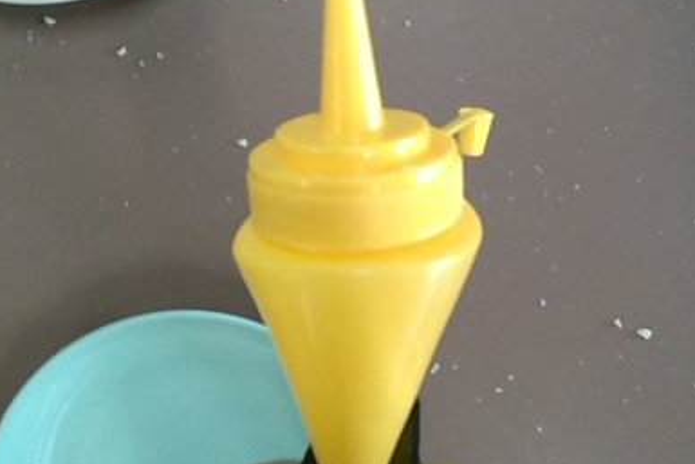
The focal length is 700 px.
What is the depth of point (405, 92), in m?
0.377
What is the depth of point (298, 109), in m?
0.371
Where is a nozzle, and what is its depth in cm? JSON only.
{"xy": [351, 92], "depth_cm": 12.0}
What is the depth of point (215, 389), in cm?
37.1
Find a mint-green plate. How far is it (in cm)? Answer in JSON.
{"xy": [166, 398], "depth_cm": 36.8}
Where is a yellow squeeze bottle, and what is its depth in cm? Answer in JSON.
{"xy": [354, 250], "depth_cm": 11.4}
